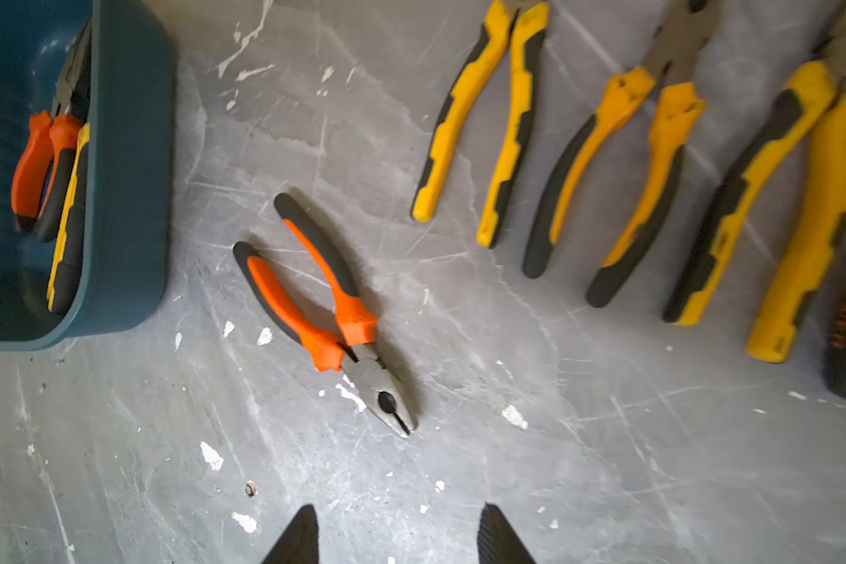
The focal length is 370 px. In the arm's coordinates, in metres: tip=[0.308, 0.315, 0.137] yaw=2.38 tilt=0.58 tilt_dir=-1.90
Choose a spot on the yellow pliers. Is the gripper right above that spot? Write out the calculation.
Yellow pliers: at (823, 89)
Going straight down, the gripper lands at: (447, 420)
Gap right in the picture ≈ 0.171 m
Gap up in the picture ≈ 0.153 m
Picture right, in the arm's axes = (cos(yaw), sin(yaw)) = (cos(2.38), sin(2.38)) = (-0.724, 0.690)
Picture up, in the arm's axes = (-sin(yaw), cos(yaw)) = (-0.690, -0.724)
Move = gap right × picture right + gap up × picture up = 0.171 × (-0.724, 0.690) + 0.153 × (-0.690, -0.724) = (-0.229, 0.007) m
Goal = tip + move = (0.308, 0.315) + (-0.229, 0.007) = (0.079, 0.322) m
Length of the move = √((-0.229)² + 0.007²) = 0.229 m
Lined up (within 0.02 m)? 0.229 ≥ 0.02, so no
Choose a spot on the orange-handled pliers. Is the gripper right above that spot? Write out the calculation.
Orange-handled pliers: at (55, 127)
Going straight down, the gripper lands at: (447, 420)
Gap right in the picture ≈ -0.278 m
Gap up in the picture ≈ 0.184 m
Picture right, in the arm's axes = (cos(yaw), sin(yaw)) = (cos(2.38), sin(2.38)) = (-0.724, 0.690)
Picture up, in the arm's axes = (-sin(yaw), cos(yaw)) = (-0.690, -0.724)
Move = gap right × picture right + gap up × picture up = -0.278 × (-0.724, 0.690) + 0.184 × (-0.690, -0.724) = (0.074, -0.325) m
Goal = tip + move = (0.308, 0.315) + (0.074, -0.325) = (0.382, -0.010) m
Length of the move = √(0.074² + (-0.325)²) = 0.333 m
Lined up (within 0.02 m)? 0.333 ≥ 0.02, so no
